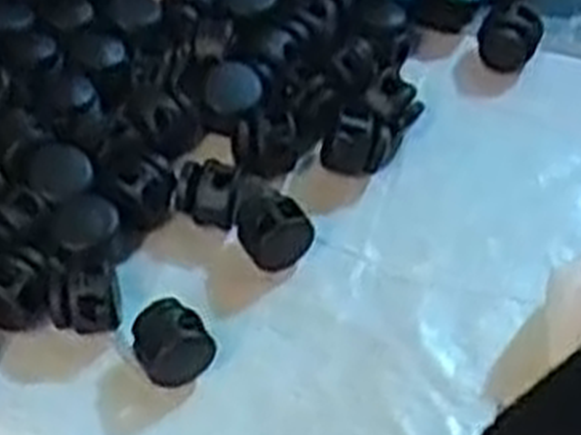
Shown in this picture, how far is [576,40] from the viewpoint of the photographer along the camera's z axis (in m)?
0.369

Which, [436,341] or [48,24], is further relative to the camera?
[48,24]

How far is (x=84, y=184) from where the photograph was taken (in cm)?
30.3

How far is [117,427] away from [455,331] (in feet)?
0.271

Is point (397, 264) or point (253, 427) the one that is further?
point (397, 264)

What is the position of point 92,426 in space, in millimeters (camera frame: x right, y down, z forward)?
(-44, 46, 276)

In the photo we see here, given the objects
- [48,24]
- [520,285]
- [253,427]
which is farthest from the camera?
[48,24]

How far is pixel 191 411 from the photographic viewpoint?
280 mm

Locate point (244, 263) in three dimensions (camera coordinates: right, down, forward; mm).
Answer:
(-11, 11, 304)

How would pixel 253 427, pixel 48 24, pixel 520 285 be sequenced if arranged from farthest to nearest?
pixel 48 24, pixel 520 285, pixel 253 427

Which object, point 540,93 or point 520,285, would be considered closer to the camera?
point 520,285

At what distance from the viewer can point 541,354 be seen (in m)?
0.279

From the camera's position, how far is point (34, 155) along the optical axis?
30.6cm

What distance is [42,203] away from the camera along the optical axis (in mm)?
299

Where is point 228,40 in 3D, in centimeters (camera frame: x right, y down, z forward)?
(-1.7, -4.8, 33.9)

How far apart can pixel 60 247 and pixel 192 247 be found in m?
0.034

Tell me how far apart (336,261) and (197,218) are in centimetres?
3.6

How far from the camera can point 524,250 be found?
315mm

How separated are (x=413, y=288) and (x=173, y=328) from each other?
65mm

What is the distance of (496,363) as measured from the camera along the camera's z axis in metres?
0.289

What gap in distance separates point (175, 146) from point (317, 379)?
73 millimetres

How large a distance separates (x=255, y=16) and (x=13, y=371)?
120mm

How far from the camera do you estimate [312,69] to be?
1.092 ft
